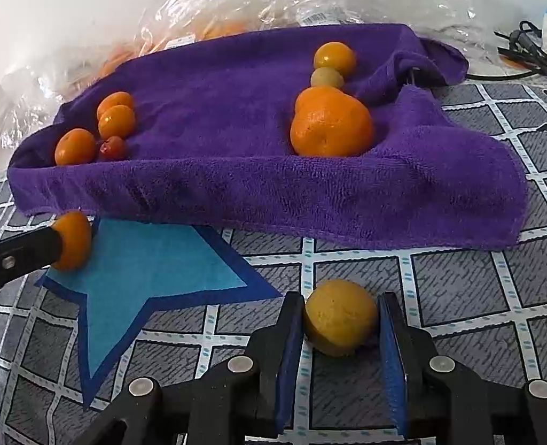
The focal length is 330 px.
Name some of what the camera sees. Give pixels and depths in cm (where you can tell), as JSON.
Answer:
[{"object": "towel", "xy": [281, 154]}, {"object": "yellow fruit", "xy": [341, 317], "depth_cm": 10.2}]

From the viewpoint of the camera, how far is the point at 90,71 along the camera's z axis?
0.362 metres

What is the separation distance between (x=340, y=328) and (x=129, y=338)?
10.3cm

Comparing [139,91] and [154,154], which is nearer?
[154,154]

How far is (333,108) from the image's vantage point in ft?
0.492

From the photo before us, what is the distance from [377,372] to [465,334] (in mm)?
36

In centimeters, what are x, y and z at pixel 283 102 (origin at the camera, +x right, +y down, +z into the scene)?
(0.5, -8.8, 23.2)

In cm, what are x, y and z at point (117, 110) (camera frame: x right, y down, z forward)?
(-13.9, -9.3, 25.2)

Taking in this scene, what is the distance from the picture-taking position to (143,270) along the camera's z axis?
0.549 ft

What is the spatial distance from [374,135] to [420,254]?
0.207ft

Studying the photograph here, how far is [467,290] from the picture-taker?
0.371 feet

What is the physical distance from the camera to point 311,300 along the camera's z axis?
0.362 ft

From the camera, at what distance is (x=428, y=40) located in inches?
9.09

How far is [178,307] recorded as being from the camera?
0.483 feet

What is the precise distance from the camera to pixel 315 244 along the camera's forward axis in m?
0.150

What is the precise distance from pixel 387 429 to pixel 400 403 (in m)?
0.035

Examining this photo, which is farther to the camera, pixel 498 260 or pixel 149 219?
pixel 149 219

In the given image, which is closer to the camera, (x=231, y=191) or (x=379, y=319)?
(x=379, y=319)
